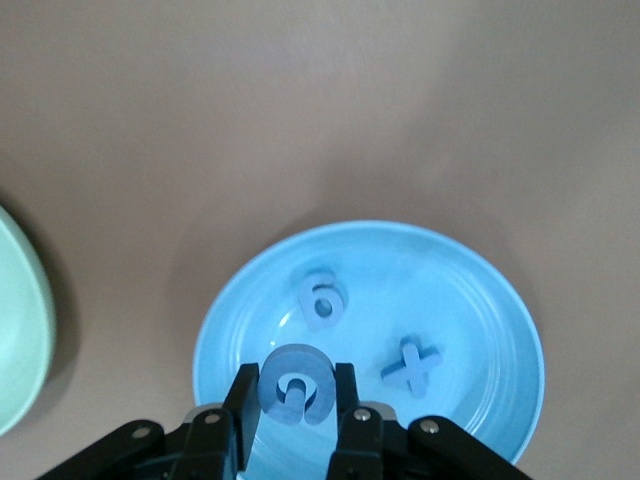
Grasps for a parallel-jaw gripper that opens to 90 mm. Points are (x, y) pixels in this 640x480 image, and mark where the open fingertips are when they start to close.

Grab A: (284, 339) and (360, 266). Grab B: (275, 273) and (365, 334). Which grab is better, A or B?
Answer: A

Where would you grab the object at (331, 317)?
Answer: [[285, 308], [359, 288]]

